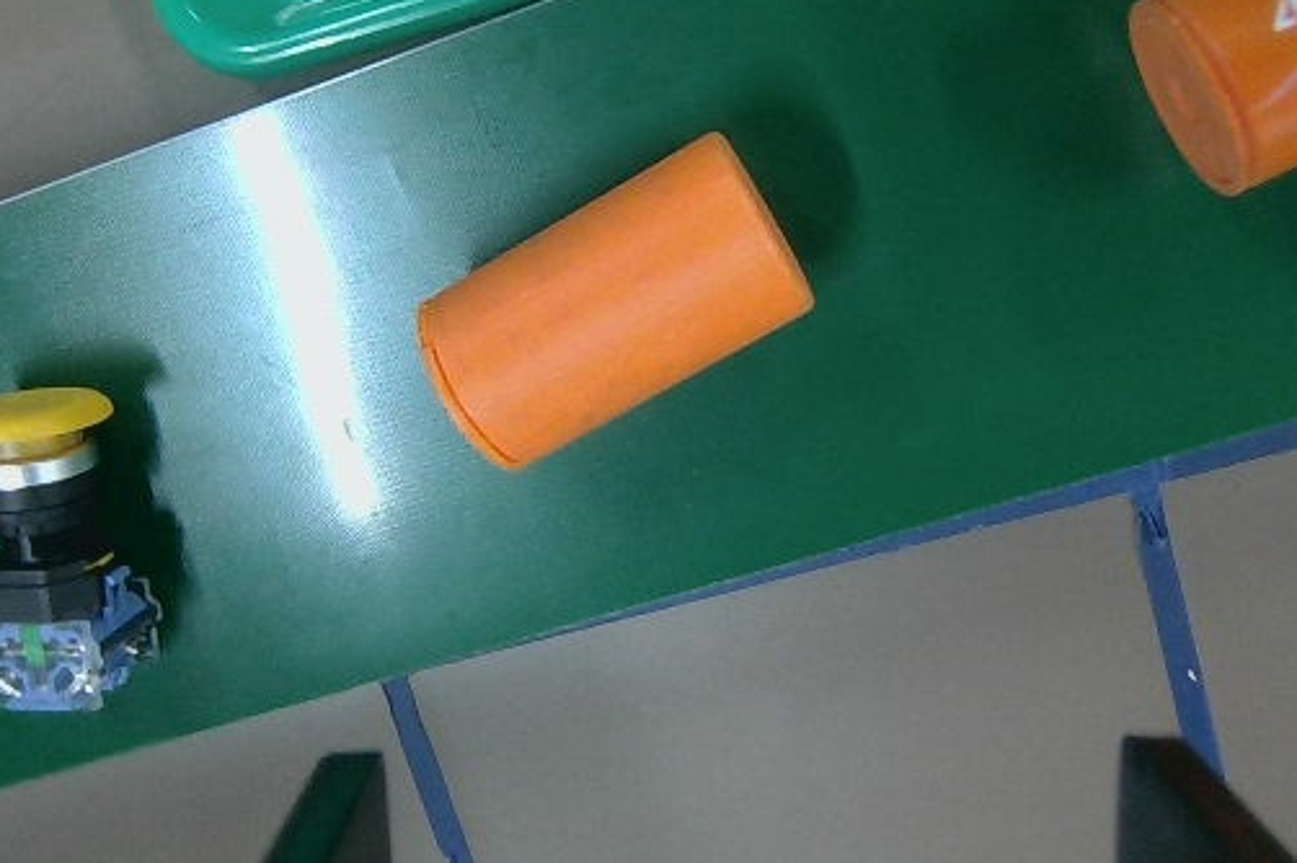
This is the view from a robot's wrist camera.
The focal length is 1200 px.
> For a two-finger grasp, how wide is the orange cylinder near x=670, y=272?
43 mm
